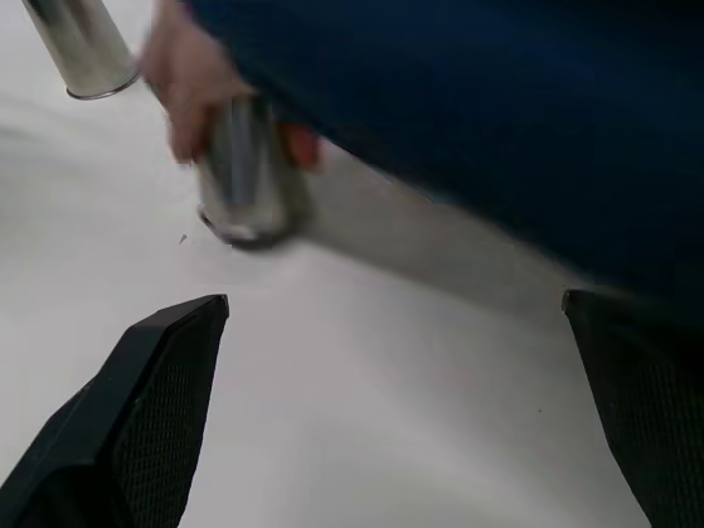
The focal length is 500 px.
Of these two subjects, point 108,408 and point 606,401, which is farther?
point 606,401

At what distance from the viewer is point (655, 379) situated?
0.241ft

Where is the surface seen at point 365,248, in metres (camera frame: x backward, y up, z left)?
(-0.247, 0.007, -0.007)

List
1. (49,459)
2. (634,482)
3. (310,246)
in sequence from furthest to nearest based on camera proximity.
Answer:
(310,246), (634,482), (49,459)

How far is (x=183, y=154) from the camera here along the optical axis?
228 mm

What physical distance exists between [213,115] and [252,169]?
0.03 metres

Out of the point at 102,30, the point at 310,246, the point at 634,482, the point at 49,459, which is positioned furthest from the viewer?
the point at 102,30

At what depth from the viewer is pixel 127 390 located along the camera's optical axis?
6.3cm

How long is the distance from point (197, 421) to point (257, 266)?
16.9cm

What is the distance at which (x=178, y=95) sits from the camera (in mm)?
215

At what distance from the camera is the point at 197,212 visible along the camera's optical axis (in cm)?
27.8

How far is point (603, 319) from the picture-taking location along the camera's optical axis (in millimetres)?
88

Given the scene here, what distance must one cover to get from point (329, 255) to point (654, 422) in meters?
0.18

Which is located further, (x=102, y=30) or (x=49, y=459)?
(x=102, y=30)

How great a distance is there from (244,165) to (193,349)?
16.2cm

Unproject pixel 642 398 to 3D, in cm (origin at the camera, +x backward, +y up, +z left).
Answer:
(-7.7, -2.1, -4.5)

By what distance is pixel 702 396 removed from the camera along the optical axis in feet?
0.21

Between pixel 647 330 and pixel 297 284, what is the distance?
0.18 metres

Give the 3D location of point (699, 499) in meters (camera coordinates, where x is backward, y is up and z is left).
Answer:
(-0.065, -0.031, -0.046)

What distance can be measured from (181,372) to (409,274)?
0.17 meters

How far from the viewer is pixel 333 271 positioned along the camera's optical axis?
241mm

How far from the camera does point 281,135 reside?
9.21 inches

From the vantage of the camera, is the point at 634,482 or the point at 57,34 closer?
the point at 634,482
